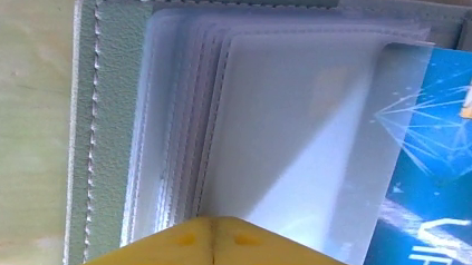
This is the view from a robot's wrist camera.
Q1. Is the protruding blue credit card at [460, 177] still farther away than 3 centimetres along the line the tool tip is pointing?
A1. No.

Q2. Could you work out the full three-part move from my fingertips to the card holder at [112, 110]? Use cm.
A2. 1.9 left, then 2.6 up, then 0.0 forward

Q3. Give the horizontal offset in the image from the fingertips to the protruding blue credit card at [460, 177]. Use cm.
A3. 5.9 right

